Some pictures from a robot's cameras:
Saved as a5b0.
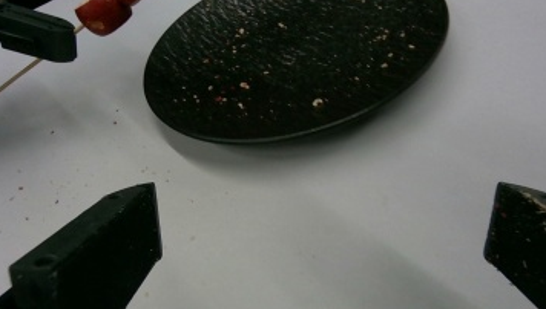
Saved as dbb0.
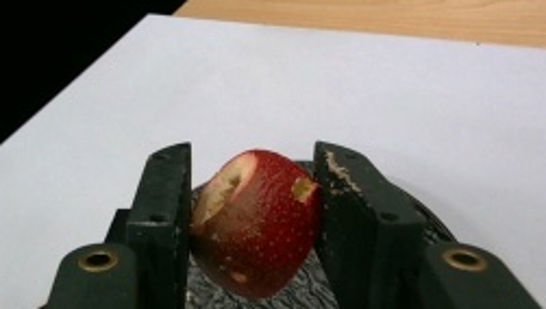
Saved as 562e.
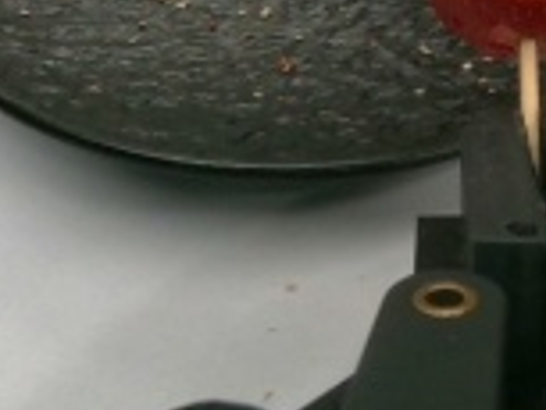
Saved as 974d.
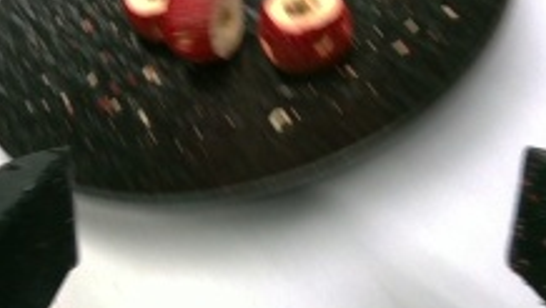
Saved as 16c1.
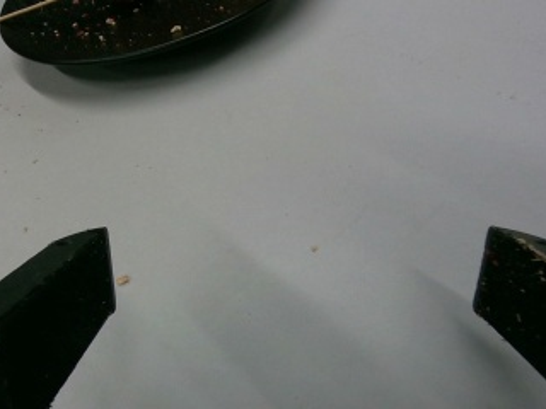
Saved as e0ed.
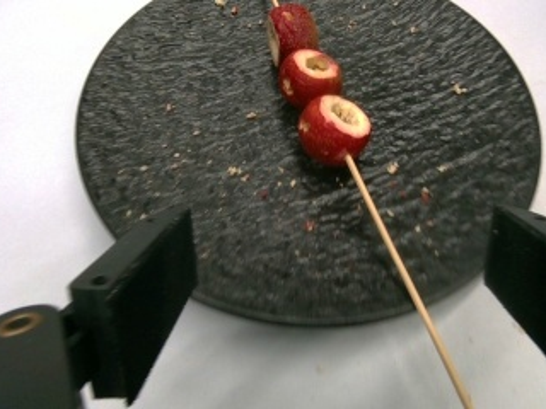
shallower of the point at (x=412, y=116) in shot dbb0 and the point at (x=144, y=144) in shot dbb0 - The point at (x=412, y=116) in shot dbb0
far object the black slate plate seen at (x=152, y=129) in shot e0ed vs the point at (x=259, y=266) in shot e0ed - The black slate plate seen at (x=152, y=129) in shot e0ed
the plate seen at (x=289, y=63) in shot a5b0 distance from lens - 0.23 m
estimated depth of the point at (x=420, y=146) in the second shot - 0.30 m
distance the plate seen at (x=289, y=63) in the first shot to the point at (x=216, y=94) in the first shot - 0.05 m
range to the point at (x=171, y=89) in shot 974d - 0.20 m
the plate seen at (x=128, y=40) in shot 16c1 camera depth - 0.20 m
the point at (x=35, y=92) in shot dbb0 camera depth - 0.78 m
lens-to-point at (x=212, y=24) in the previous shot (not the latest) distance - 0.17 m
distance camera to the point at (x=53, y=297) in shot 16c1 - 0.06 m
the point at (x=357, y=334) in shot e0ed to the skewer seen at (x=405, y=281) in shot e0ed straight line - 0.03 m
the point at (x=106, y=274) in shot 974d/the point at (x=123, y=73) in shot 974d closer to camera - The point at (x=106, y=274) in shot 974d
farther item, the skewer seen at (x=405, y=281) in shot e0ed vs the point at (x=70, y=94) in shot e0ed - The point at (x=70, y=94) in shot e0ed
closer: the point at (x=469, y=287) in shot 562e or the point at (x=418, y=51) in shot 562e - The point at (x=469, y=287) in shot 562e
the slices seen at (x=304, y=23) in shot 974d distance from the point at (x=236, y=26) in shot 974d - 0.03 m
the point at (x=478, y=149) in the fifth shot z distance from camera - 0.14 m
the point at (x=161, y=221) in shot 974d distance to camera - 0.18 m
